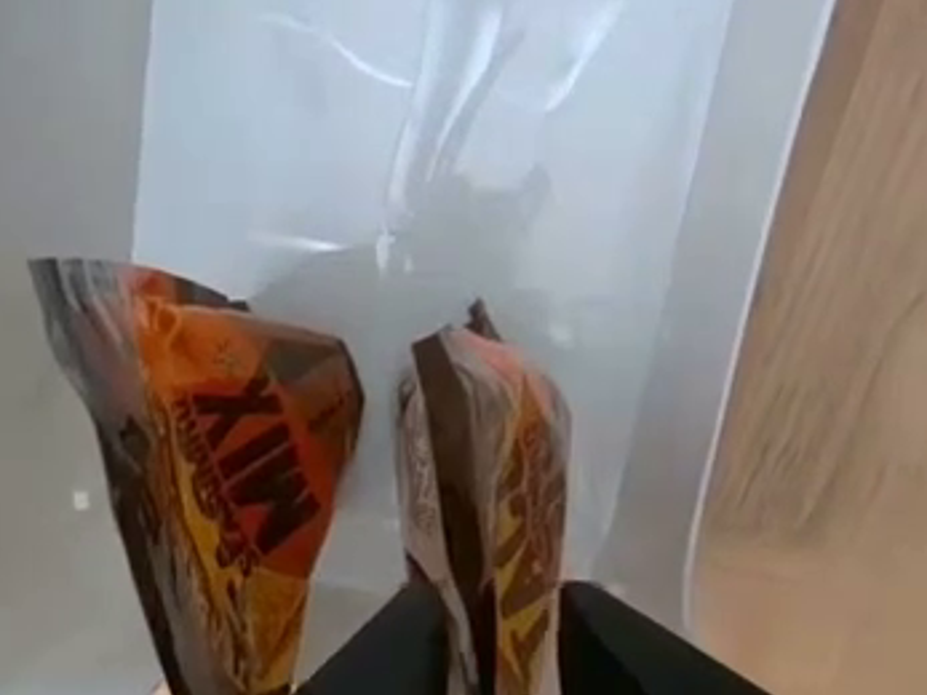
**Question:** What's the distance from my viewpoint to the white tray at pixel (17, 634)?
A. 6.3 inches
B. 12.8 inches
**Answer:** A

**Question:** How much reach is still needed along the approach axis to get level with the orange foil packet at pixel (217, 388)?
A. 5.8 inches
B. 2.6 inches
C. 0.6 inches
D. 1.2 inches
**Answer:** D

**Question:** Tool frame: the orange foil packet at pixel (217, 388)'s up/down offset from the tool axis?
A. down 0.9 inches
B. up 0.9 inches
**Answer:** B

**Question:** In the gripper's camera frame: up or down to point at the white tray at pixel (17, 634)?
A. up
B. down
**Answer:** B

